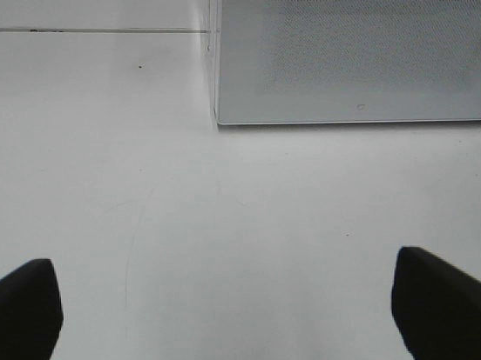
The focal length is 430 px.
1. how far the microwave at pixel (295, 61) from gripper fingers
In cm, please.
40.9
